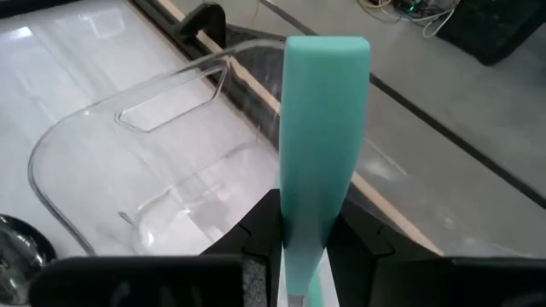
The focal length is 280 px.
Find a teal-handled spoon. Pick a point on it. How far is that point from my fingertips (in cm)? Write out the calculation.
Where the fingertips would meet: pixel (303, 202), depth ≈ 10.9 cm
Teal-handled spoon: pixel (322, 146), depth ≈ 6.6 cm
Ahead = object depth - fingertip depth = 6.6 - 10.9 = -4.3 cm
Right of the fingertips ≈ 0.0 cm
Down from the fingertips ≈ -2.1 cm
Distance = sqrt(ahead^2 + right^2 + down^2) = sqrt((-4.3)^2 + 0.0^2 + (-2.1)^2) = 4.8 cm
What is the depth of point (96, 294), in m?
0.035
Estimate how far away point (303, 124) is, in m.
0.063
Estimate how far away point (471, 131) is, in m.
1.606
